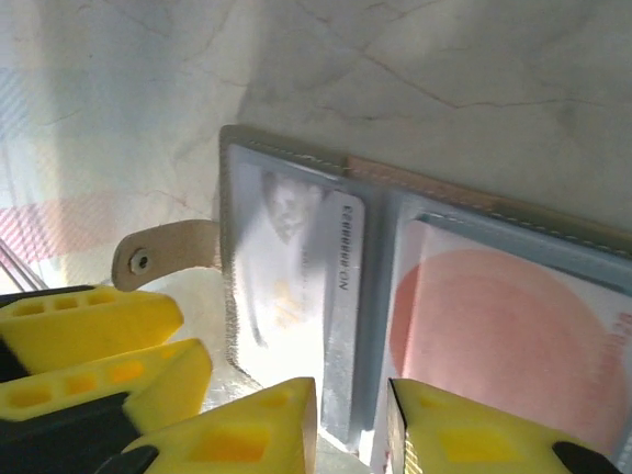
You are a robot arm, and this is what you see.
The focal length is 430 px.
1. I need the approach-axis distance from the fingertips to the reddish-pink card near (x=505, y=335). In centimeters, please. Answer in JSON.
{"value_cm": 0.6}
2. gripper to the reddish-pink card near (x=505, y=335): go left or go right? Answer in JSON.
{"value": "right"}
